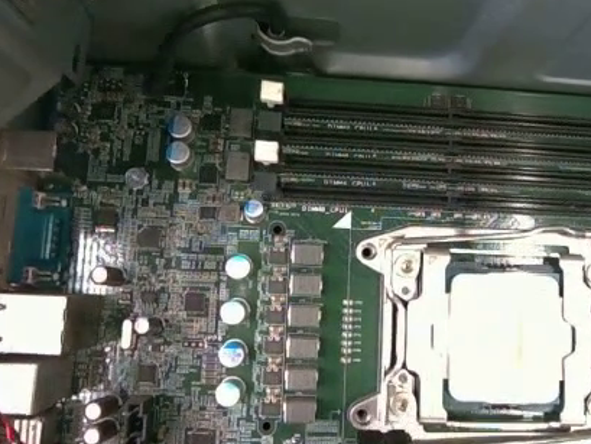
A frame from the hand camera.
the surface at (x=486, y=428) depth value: 189 mm
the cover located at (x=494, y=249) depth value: 196 mm
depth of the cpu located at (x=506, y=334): 188 mm
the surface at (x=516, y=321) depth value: 188 mm
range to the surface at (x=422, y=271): 193 mm
